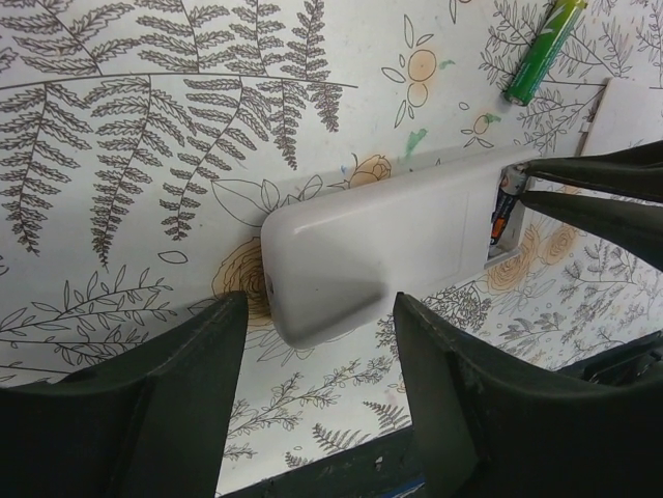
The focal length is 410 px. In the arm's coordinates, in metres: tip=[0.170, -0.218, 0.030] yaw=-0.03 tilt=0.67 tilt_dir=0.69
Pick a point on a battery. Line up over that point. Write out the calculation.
Battery: pixel (540, 59)
Where the gripper would land: (319, 301)
Error right in the picture ~ 0.103 m
Error up in the picture ~ 0.081 m
Picture right, in the arm's axes = (cos(yaw), sin(yaw)) = (cos(-0.03), sin(-0.03)) = (1.000, -0.030)
Picture up, in the arm's axes = (-sin(yaw), cos(yaw)) = (0.030, 1.000)
Move = error right * picture right + error up * picture up = 0.103 * (1.000, -0.030) + 0.081 * (0.030, 1.000) = (0.105, 0.078) m
Target = tip + move = (0.170, -0.218) + (0.105, 0.078) = (0.275, -0.140) m
Distance to move = sqrt(0.105**2 + 0.078**2) = 0.131 m
Lined up to begin with (within 0.02 m)? 0.131 >= 0.02, so no
